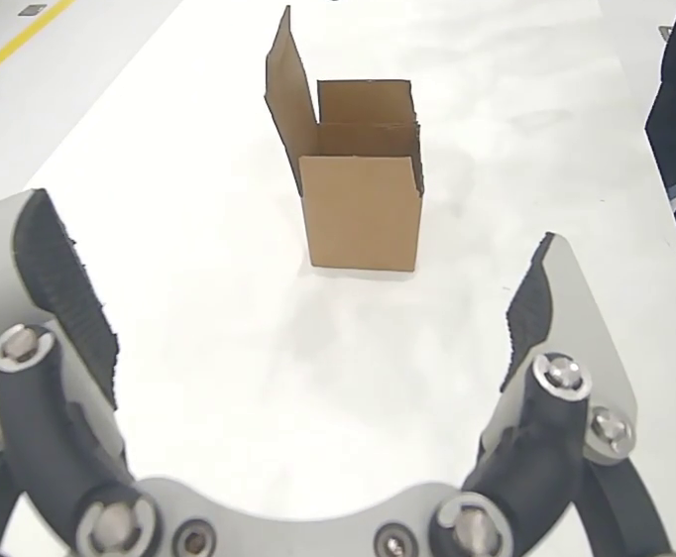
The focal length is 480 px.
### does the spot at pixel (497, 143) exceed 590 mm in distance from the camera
no

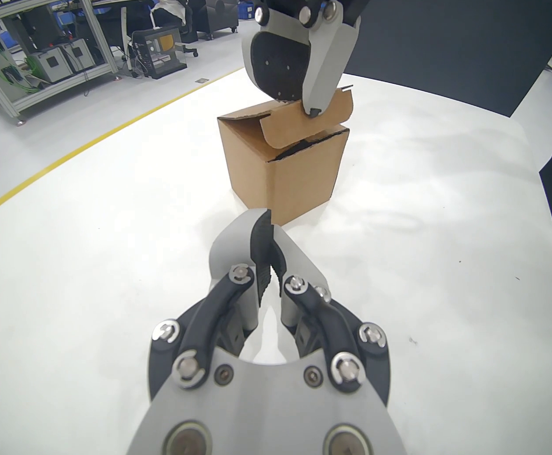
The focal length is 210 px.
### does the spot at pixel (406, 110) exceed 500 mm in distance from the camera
no

